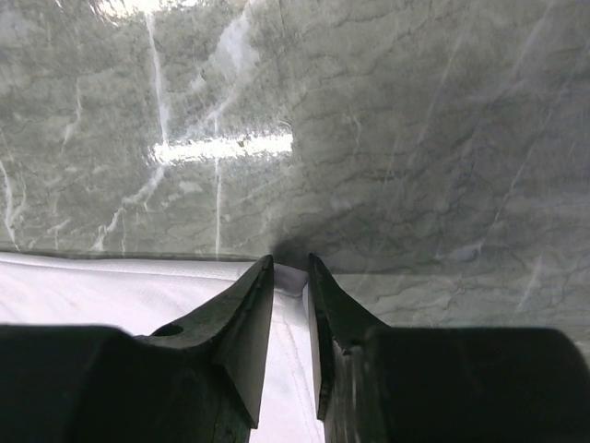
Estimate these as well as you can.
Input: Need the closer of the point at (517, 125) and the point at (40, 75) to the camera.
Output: The point at (517, 125) is closer.
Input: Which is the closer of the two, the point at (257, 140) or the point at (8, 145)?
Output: The point at (257, 140) is nearer the lens.
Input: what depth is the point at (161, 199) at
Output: Approximately 14.6 centimeters.
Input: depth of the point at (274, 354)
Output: Its depth is about 18.6 centimeters.
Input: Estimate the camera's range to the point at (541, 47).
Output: Depth: 9.3 centimeters.
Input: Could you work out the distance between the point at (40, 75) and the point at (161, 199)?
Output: Straight line: 5.9 centimeters.
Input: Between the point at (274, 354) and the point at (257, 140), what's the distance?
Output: 11.5 centimeters or so.
